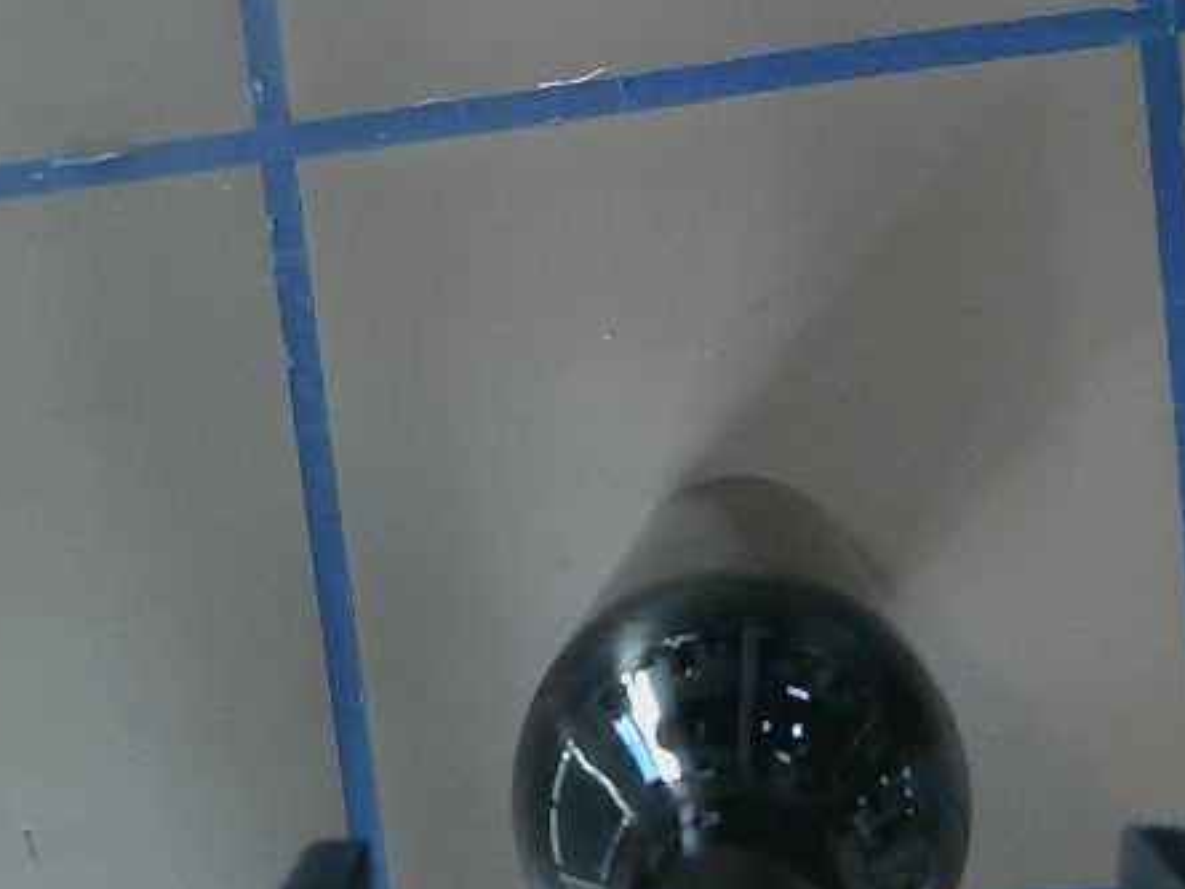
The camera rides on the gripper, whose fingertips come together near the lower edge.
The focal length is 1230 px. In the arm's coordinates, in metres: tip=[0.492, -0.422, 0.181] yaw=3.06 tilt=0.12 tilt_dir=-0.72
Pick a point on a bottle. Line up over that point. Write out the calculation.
Bottle: at (737, 767)
Going straight down, the gripper lands at: (740, 859)
Gap right in the picture ≈ -0.001 m
Gap up in the picture ≈ 0.008 m
Picture right, in the arm's axes = (cos(yaw), sin(yaw)) = (cos(3.06), sin(3.06)) = (-0.997, 0.082)
Picture up, in the arm's axes = (-sin(yaw), cos(yaw)) = (-0.082, -0.997)
Move = gap right × picture right + gap up × picture up = -0.001 × (-0.997, 0.082) + 0.008 × (-0.082, -0.997) = (0.000, -0.008) m
Goal = tip + move = (0.492, -0.422) + (0.000, -0.008) = (0.492, -0.430) m
Length of the move = √(0.000² + (-0.008)²) = 0.008 m
Lined up to begin with (within 0.02 m)? 0.008 < 0.02, so yes
